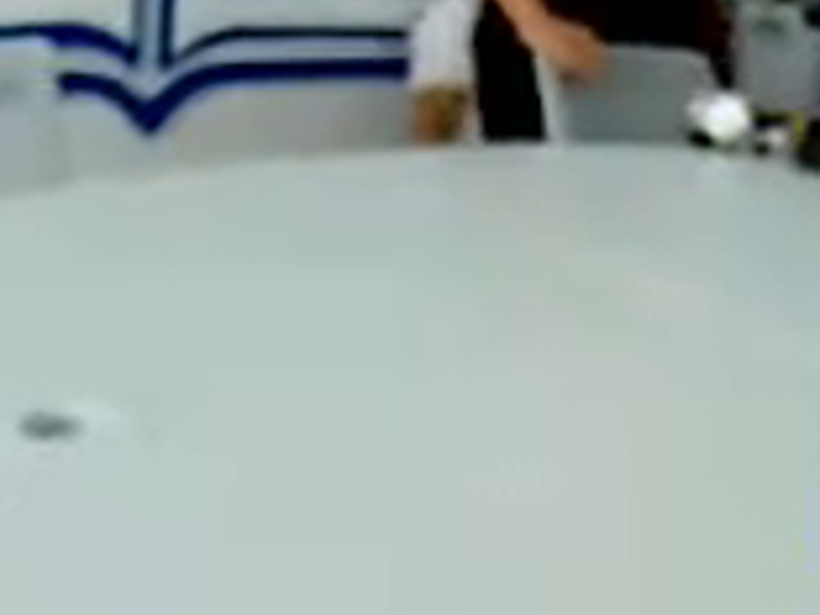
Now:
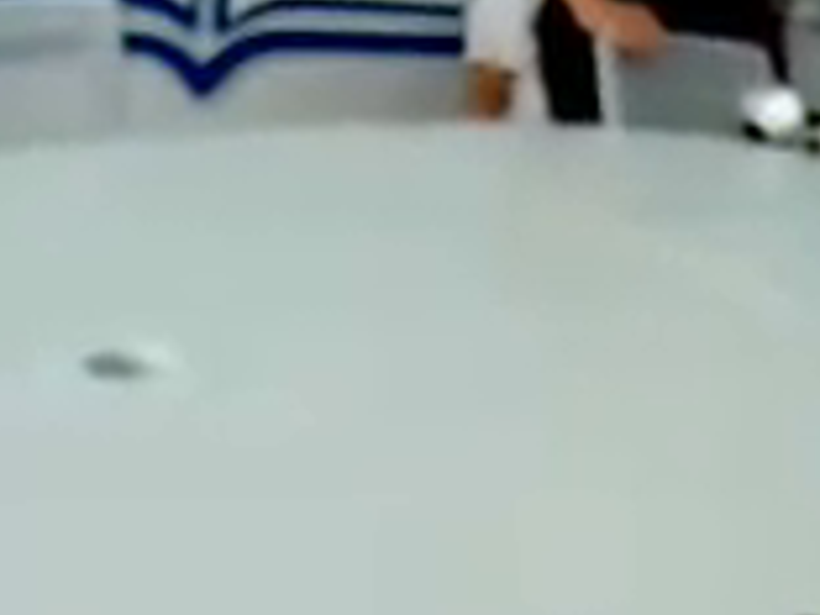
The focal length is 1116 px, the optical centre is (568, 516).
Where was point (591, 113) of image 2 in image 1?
[534, 130]
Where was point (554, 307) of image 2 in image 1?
[495, 335]
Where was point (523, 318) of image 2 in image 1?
[463, 348]
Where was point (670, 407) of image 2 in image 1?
[613, 432]
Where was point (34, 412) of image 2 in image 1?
out of view
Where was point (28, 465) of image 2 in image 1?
out of view
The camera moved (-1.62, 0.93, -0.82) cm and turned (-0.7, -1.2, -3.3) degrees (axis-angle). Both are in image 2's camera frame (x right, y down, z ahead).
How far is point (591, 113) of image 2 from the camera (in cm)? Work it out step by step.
Match in image 1: (534, 130)
Lens distortion: too large to triangulate
Estimated depth ≈ 158.3 cm
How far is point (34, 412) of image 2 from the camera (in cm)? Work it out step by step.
Match in image 1: out of view, so can't triangulate
Estimated depth ≈ 47.3 cm
